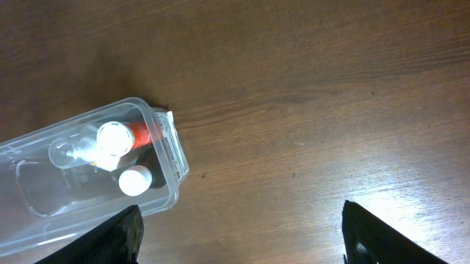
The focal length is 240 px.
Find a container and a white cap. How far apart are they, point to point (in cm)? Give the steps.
Container: pixel (59, 200), depth ≈ 39.3 cm
White cap: pixel (136, 176), depth ≈ 25.2 cm
Difference across the image ≈ 19.8 cm
Depth difference = 39.3 − 25.2 = 14.1 cm
Distance = √(difference across the image² + depth difference²) = √(19.8² + 14.1²) = 24.3 cm
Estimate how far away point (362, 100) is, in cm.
33.0
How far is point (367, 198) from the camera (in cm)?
34.3
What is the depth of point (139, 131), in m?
0.249
